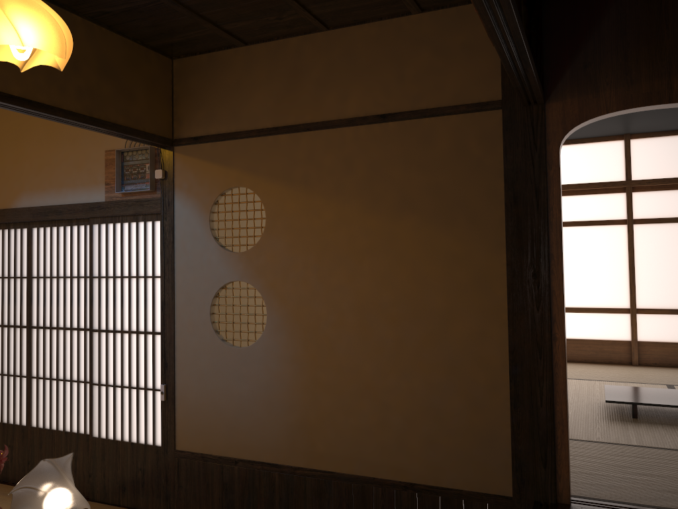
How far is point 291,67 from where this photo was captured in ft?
11.8

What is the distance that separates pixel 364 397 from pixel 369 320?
1.44 feet

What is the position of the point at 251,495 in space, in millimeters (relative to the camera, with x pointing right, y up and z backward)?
(-540, -1585, -3610)

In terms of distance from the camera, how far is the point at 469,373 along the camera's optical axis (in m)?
3.11

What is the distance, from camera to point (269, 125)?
3.64m

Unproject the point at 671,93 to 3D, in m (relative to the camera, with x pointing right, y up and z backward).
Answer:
(1.57, 0.68, -2.77)

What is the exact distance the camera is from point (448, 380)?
3.15 meters

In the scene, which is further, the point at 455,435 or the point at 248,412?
the point at 248,412

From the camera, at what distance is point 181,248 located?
3.88 meters

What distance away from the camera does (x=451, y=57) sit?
10.5ft

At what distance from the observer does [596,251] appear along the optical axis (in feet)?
34.7

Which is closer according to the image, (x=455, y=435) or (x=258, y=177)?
(x=455, y=435)

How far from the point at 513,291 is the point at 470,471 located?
98 cm

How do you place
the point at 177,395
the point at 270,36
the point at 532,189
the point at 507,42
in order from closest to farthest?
1. the point at 507,42
2. the point at 532,189
3. the point at 270,36
4. the point at 177,395

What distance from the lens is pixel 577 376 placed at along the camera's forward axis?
6.02 meters

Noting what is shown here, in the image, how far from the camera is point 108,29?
11.2ft

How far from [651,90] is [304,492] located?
2856 millimetres

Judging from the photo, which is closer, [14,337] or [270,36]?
[270,36]

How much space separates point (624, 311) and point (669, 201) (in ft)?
15.4

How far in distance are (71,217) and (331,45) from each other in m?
2.29

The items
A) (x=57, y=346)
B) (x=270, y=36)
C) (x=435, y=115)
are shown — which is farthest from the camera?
(x=57, y=346)

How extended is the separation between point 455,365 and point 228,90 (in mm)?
2199

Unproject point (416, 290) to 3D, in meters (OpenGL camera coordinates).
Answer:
(0.43, -0.29, -3.24)
